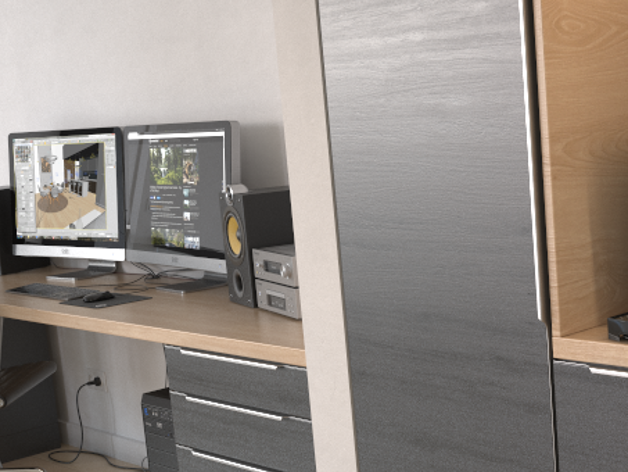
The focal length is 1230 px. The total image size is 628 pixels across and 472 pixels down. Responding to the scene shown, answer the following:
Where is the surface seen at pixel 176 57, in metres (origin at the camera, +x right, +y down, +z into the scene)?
(-0.45, -0.59, 4.22)

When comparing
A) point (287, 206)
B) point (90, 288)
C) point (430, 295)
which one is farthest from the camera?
point (90, 288)

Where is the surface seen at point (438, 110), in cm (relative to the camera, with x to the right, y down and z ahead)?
(25, -25, 246)

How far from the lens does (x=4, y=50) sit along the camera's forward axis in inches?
203

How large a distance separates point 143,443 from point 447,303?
250 cm

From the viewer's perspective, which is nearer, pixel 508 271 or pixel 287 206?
pixel 508 271

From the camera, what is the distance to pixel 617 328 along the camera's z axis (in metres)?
2.20

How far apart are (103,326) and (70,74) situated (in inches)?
57.6

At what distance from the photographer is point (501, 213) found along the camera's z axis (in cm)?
236

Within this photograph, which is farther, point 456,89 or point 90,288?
point 90,288

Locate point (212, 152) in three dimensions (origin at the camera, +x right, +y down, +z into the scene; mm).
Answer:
(-304, -254, 3859)

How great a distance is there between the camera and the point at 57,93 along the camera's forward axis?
487cm

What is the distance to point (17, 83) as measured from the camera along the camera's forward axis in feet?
16.8

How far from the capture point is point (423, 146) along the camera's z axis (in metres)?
2.50

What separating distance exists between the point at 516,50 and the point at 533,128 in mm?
148

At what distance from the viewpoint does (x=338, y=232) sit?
2749 mm

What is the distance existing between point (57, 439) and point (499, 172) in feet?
10.8

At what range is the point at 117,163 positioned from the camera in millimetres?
4391

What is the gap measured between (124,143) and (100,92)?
36 centimetres

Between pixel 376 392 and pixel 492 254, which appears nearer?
pixel 492 254

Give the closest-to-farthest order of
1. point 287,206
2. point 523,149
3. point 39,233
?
point 523,149 → point 287,206 → point 39,233

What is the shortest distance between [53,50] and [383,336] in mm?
2605

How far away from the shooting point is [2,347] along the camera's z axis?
5.00 m
